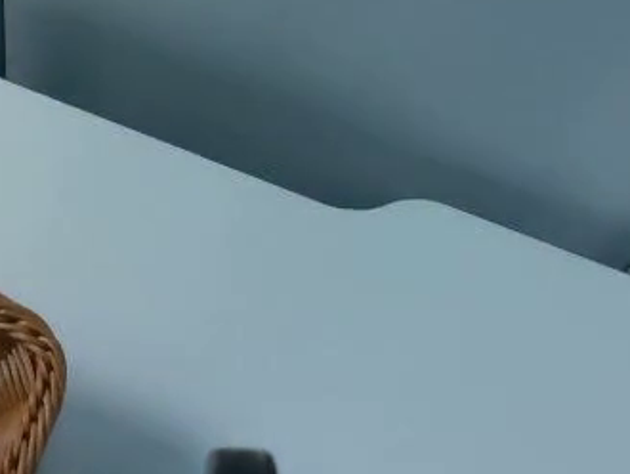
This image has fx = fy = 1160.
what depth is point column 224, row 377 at 58.6 centimetres
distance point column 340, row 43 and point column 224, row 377 19.9 centimetres
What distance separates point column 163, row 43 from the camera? 69.6 centimetres
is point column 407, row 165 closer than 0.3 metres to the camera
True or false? False
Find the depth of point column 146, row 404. 56.9 centimetres
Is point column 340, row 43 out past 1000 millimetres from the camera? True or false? False
